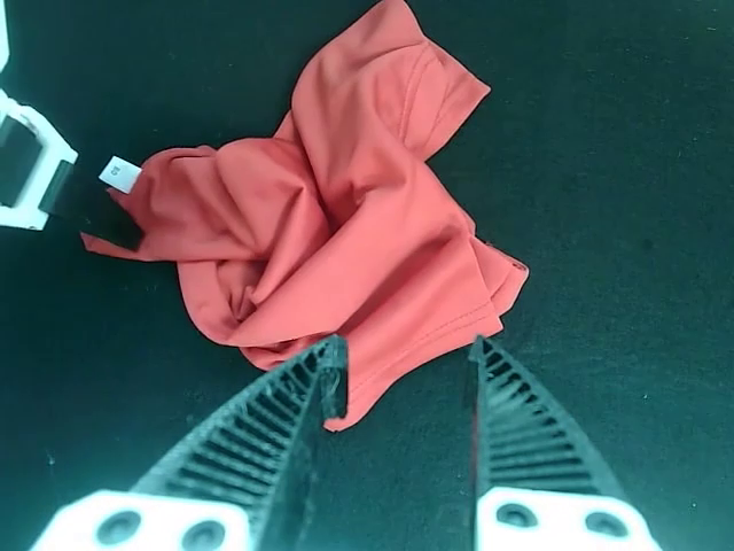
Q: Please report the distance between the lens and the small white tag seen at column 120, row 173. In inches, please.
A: It's roughly 11.5 inches from the lens.
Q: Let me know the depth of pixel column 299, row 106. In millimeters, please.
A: Looks like 295 millimeters.
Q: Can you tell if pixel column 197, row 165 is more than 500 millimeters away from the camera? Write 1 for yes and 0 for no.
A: 0
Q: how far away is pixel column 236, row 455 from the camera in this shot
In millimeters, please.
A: Depth: 91 millimeters.
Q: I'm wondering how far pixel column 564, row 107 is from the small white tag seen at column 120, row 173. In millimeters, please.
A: ~275 millimeters
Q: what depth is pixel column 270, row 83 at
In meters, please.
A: Roughly 0.322 meters from the viewpoint.
